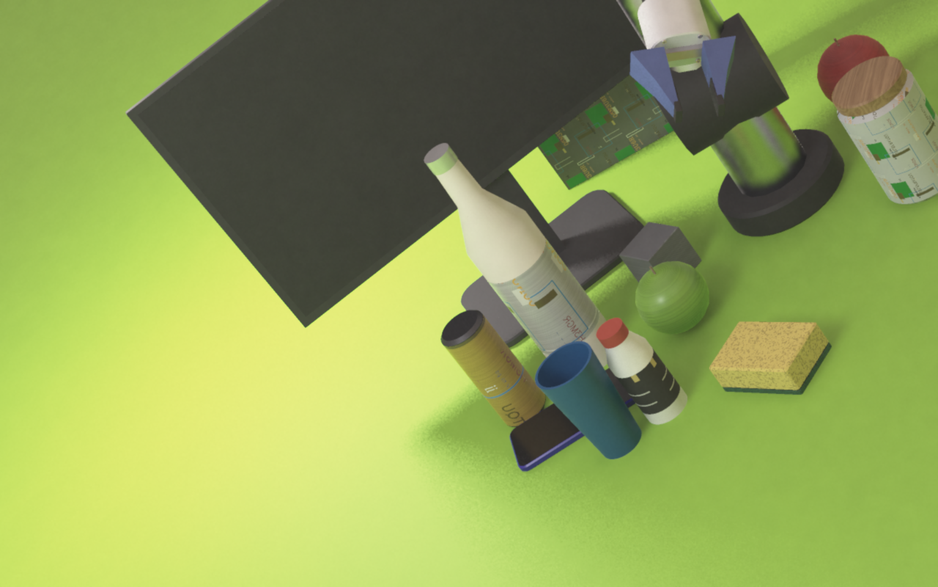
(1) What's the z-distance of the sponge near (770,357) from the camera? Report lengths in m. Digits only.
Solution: 2.06
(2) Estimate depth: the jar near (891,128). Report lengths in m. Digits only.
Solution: 2.11
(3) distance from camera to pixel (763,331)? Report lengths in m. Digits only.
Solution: 2.10
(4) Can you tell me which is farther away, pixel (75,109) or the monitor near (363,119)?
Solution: pixel (75,109)
